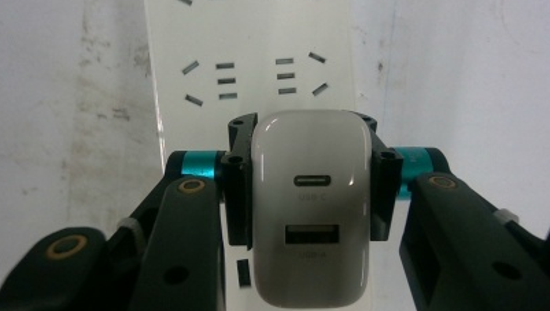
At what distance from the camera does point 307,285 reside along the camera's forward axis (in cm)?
8.9

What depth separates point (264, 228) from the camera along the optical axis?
0.09 metres

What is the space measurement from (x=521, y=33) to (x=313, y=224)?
174mm

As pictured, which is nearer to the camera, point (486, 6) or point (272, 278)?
point (272, 278)

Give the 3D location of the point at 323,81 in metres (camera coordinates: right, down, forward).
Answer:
(0.021, -0.032, 0.128)

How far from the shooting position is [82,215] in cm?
15.1

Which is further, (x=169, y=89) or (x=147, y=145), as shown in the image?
(x=147, y=145)

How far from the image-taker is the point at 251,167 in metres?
0.09

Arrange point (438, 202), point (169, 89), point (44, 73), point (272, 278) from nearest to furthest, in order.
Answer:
1. point (438, 202)
2. point (272, 278)
3. point (169, 89)
4. point (44, 73)

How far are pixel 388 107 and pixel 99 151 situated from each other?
0.15 metres

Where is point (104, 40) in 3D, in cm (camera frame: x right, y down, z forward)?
(-8.5, -5.8, 14.8)

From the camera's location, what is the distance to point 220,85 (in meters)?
0.12

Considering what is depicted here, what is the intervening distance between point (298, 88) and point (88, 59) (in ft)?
0.35

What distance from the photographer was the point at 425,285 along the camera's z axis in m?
0.07

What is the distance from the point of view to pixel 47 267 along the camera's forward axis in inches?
2.05

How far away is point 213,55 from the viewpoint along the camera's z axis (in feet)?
0.41

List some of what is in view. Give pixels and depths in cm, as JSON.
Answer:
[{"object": "white charger", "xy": [310, 211], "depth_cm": 8.7}]

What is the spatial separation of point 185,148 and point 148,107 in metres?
0.04
